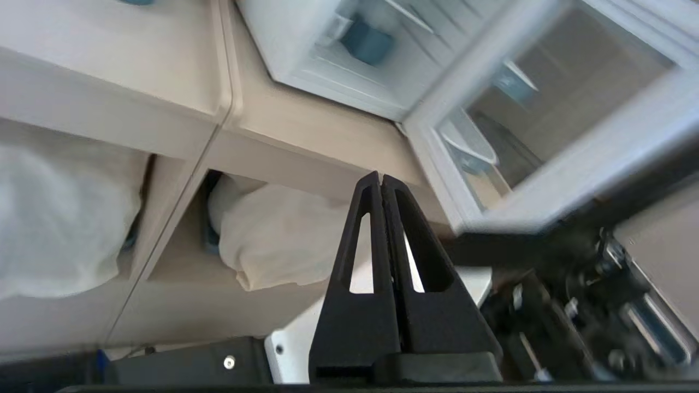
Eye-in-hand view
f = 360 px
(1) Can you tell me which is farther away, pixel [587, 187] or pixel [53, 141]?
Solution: Pixel [53, 141].
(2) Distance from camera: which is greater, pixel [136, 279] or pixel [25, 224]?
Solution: Pixel [136, 279].
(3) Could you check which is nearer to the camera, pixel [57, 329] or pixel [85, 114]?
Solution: Pixel [85, 114].
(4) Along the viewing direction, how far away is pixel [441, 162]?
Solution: Roughly 727 millimetres.
